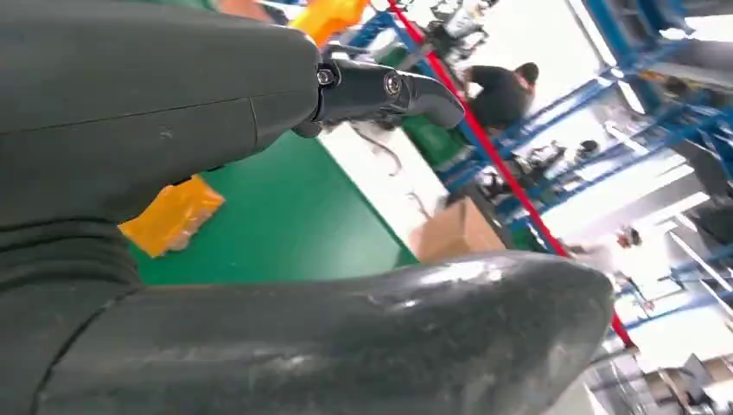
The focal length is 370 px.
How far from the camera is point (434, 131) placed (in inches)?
86.35

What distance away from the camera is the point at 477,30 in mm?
3414
